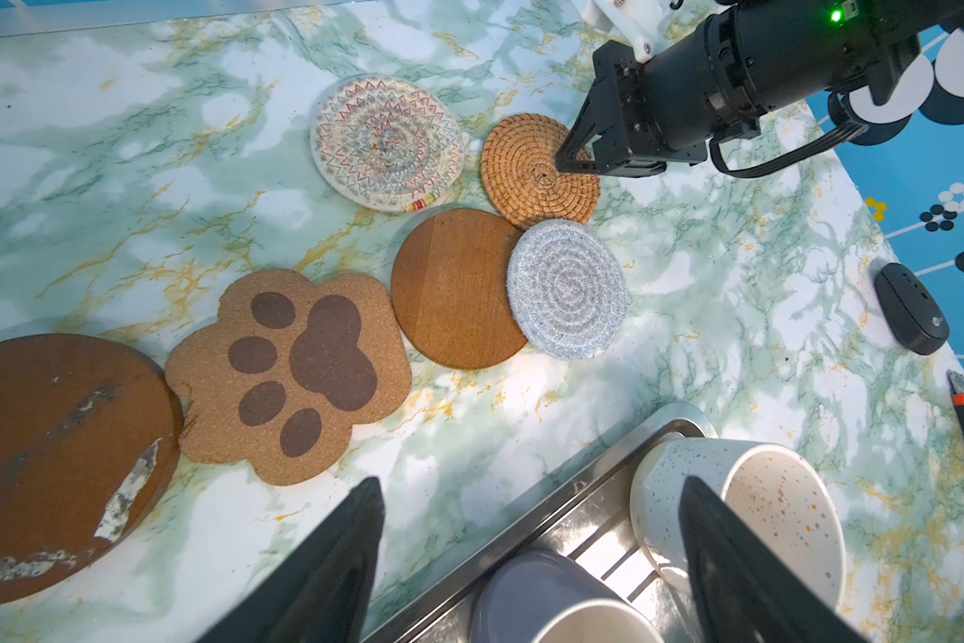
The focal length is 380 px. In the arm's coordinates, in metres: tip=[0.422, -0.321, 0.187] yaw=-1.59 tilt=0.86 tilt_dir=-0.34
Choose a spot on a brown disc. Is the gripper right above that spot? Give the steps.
Brown disc: at (451, 303)
Spot straight below the gripper: (434, 453)
Offset right in the picture ≈ 0.003 m
Offset up in the picture ≈ 0.091 m
Picture right, in the arm's axes = (cos(yaw), sin(yaw)) = (cos(-1.59), sin(-1.59)) = (-0.019, -1.000)
Picture up, in the arm's axes = (-sin(yaw), cos(yaw)) = (1.000, -0.019)
Move = offset right × picture right + offset up × picture up = 0.003 × (-0.019, -1.000) + 0.091 × (1.000, -0.019) = (0.091, -0.005) m
Goal = tip + move = (0.422, -0.321) + (0.091, -0.005) = (0.513, -0.326) m
Length of the move = √(0.091² + (-0.005)²) = 0.091 m
Lined up (within 0.02 m)? 0.091 ≥ 0.02, so no
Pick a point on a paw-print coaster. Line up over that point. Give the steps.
Paw-print coaster: at (299, 367)
Spot straight below the gripper: (434, 453)
Offset right in the picture ≈ -0.084 m
Offset up in the picture ≈ 0.046 m
Picture right, in the arm's axes = (cos(yaw), sin(yaw)) = (cos(-1.59), sin(-1.59)) = (-0.019, -1.000)
Picture up, in the arm's axes = (-sin(yaw), cos(yaw)) = (1.000, -0.019)
Move = offset right × picture right + offset up × picture up = -0.084 × (-0.019, -1.000) + 0.046 × (1.000, -0.019) = (0.048, 0.083) m
Goal = tip + move = (0.422, -0.321) + (0.048, 0.083) = (0.470, -0.238) m
Length of the move = √(0.048² + 0.083²) = 0.096 m
Lined up to begin with (within 0.02 m)? 0.096 ≥ 0.02, so no
